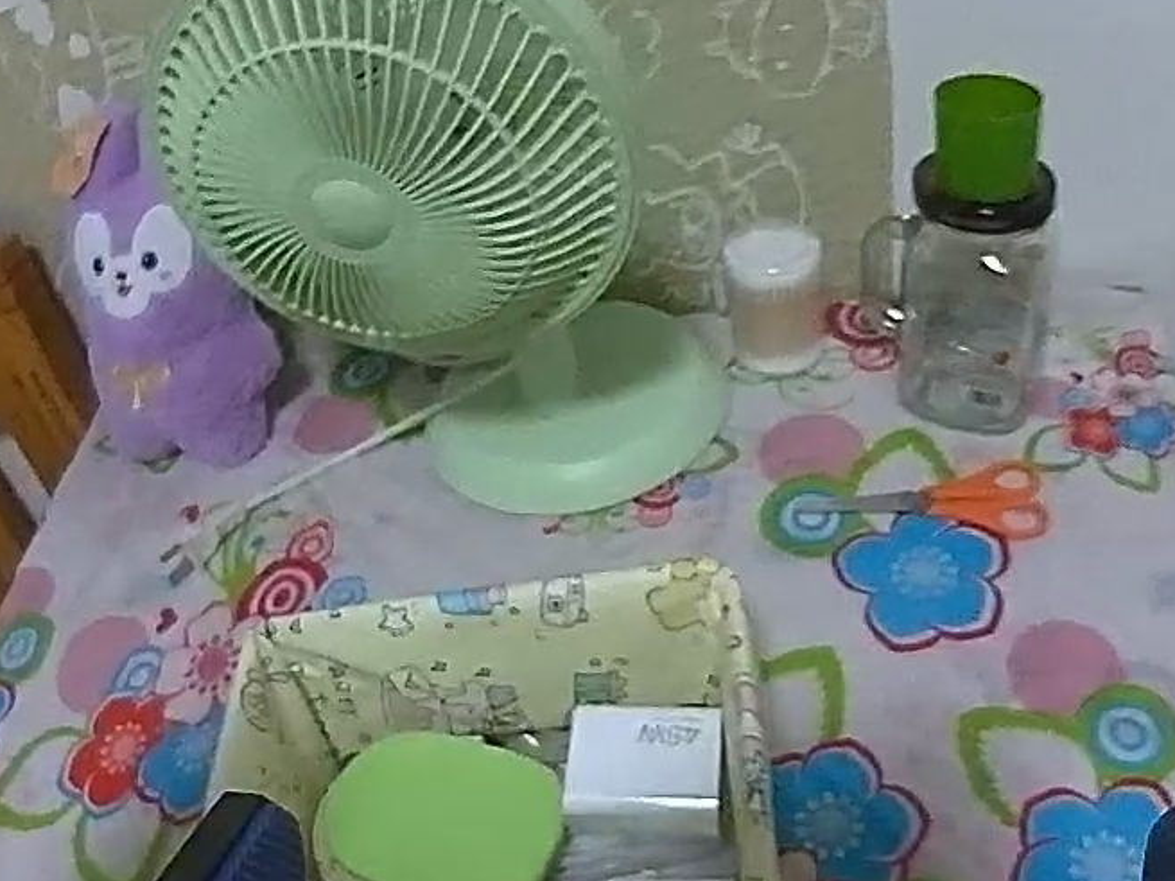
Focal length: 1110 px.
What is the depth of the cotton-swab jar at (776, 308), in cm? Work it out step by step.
Physical size ≈ 8.6 cm
Endpoints: (768, 225), (783, 371)
Apparent size = √((783 − 768)² + (371 − 225)²) = 147 px
Depth = focal length × physical size / apparent size = 1110 × 8.6 / 147 = 64.9 cm
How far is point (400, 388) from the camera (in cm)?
67.3
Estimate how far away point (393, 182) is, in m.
0.39
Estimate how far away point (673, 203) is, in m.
0.65
